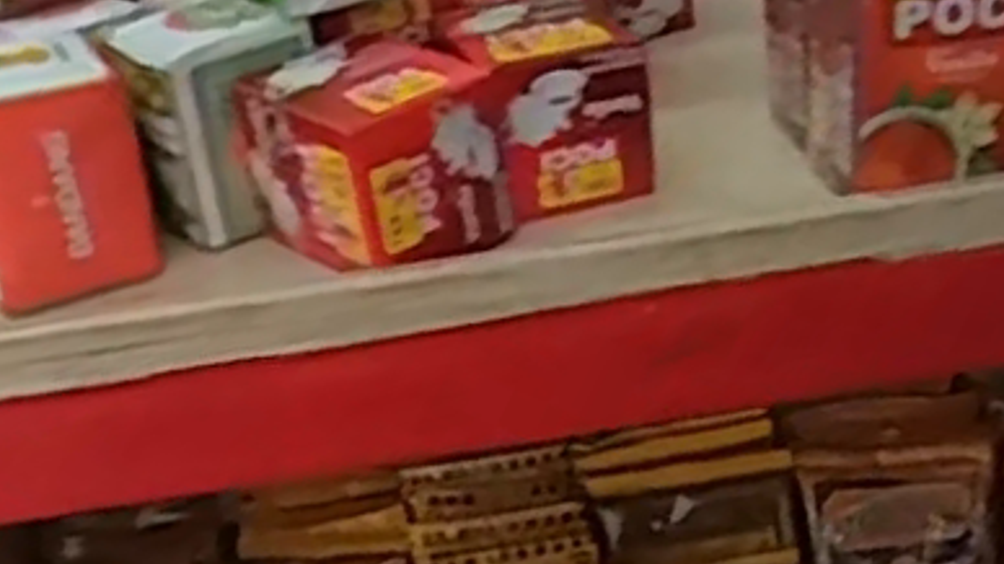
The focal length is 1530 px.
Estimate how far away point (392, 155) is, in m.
0.468
